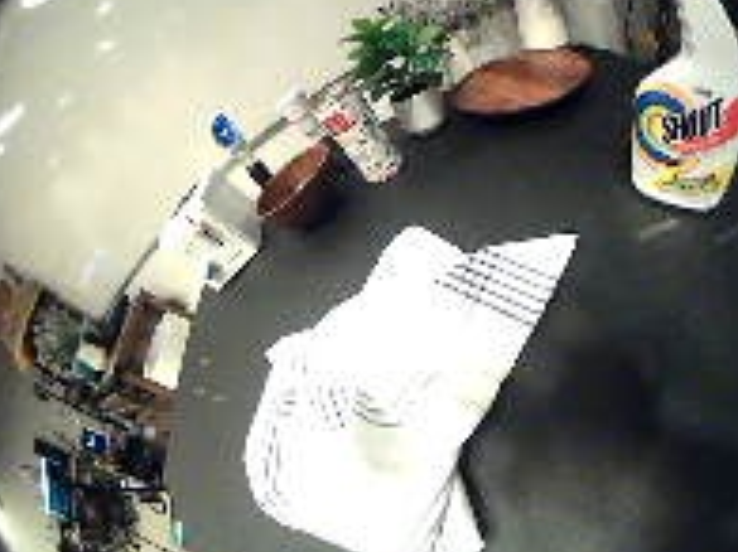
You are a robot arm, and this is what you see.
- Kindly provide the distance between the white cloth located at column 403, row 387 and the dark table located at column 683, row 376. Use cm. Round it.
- 24 cm
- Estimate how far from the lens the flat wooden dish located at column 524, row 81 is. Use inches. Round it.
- 15 in
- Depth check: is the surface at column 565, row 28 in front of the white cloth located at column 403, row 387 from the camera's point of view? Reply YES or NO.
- NO
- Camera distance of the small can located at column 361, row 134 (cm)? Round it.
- 43 cm
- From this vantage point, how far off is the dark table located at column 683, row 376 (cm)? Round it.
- 12 cm
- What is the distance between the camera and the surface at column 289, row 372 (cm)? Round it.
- 34 cm
